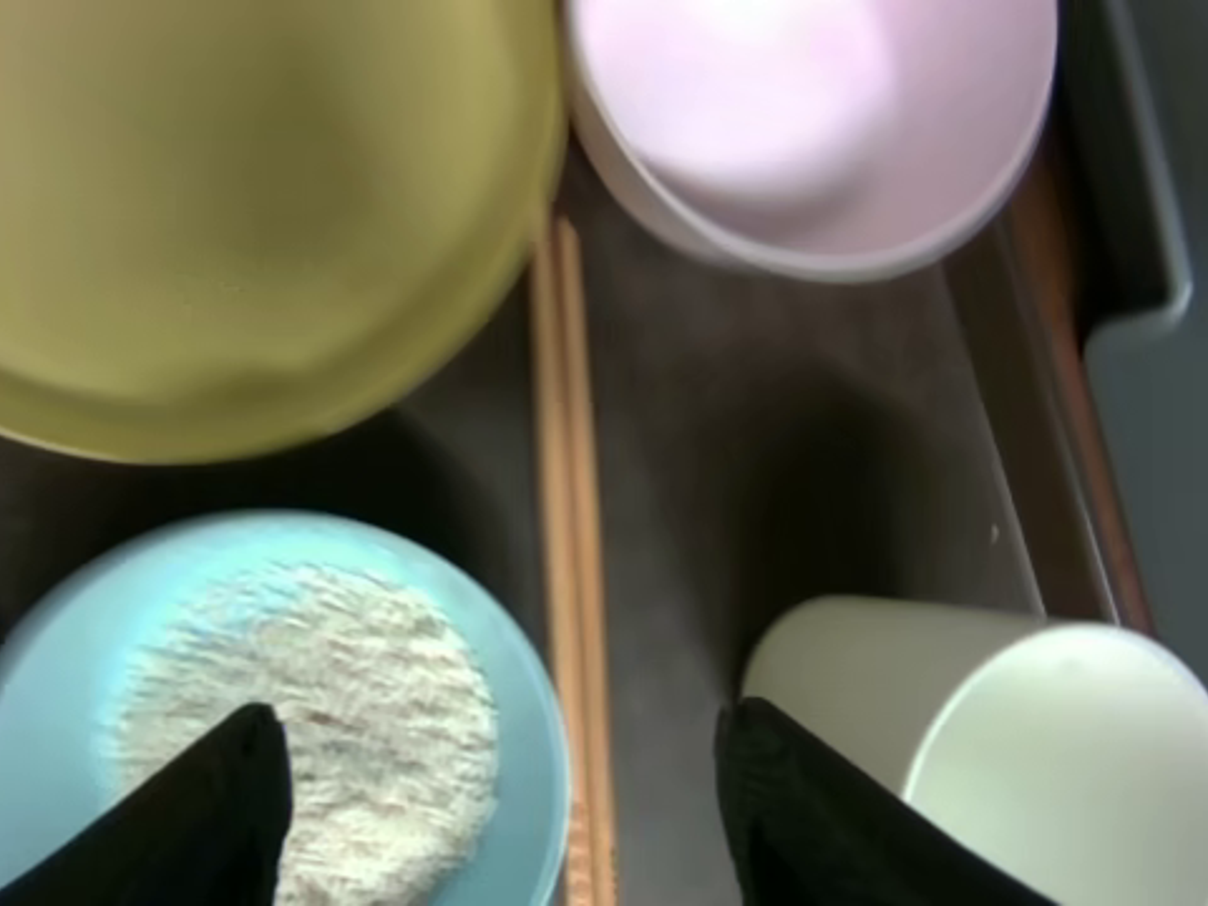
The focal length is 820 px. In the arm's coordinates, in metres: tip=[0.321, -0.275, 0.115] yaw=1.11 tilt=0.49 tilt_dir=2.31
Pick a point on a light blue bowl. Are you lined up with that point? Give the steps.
Light blue bowl: at (13, 733)
Where the gripper would land: (406, 593)
Offset right in the image ≈ -0.085 m
Offset up in the image ≈ -0.028 m
Image right, in the arm's axes = (cos(yaw), sin(yaw)) = (cos(1.11), sin(1.11)) = (0.445, 0.896)
Image up, in the arm's axes = (-sin(yaw), cos(yaw)) = (-0.896, 0.445)
Move = offset right · image right + offset up · image up = -0.085 · (0.445, 0.896) + (-0.028) · (-0.896, 0.445) = (-0.013, -0.089) m
Target = tip + move = (0.321, -0.275) + (-0.013, -0.089) = (0.308, -0.364) m
Distance to move = √((-0.013)² + (-0.089)²) = 0.090 m
Lined up (within 0.02 m)? 0.090 ≥ 0.02, so no
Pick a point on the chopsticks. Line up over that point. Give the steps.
Chopsticks: at (570, 507)
Where the gripper would land: (406, 593)
Offset right in the image ≈ 0.045 m
Offset up in the image ≈ 0.020 m
Image right, in the arm's axes = (cos(yaw), sin(yaw)) = (cos(1.11), sin(1.11)) = (0.445, 0.896)
Image up, in the arm's axes = (-sin(yaw), cos(yaw)) = (-0.896, 0.445)
Move = offset right · image right + offset up · image up = 0.045 · (0.445, 0.896) + 0.020 · (-0.896, 0.445) = (0.002, 0.049) m
Target = tip + move = (0.321, -0.275) + (0.002, 0.049) = (0.323, -0.226) m
Distance to move = √(0.002² + 0.049²) = 0.049 m
Already lined up (within 0.02 m)? 0.049 ≥ 0.02, so no
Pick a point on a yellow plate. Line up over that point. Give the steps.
Yellow plate: at (139, 202)
Where the gripper would land: (406, 593)
Offset right in the image ≈ -0.066 m
Offset up in the image ≈ 0.095 m
Image right, in the arm's axes = (cos(yaw), sin(yaw)) = (cos(1.11), sin(1.11)) = (0.445, 0.896)
Image up, in the arm's axes = (-sin(yaw), cos(yaw)) = (-0.896, 0.445)
Move = offset right · image right + offset up · image up = -0.066 · (0.445, 0.896) + 0.095 · (-0.896, 0.445) = (-0.114, -0.017) m
Target = tip + move = (0.321, -0.275) + (-0.114, -0.017) = (0.207, -0.292) m
Distance to move = √((-0.114)² + (-0.017)²) = 0.115 m
Already lined up (within 0.02 m)? 0.115 ≥ 0.02, so no
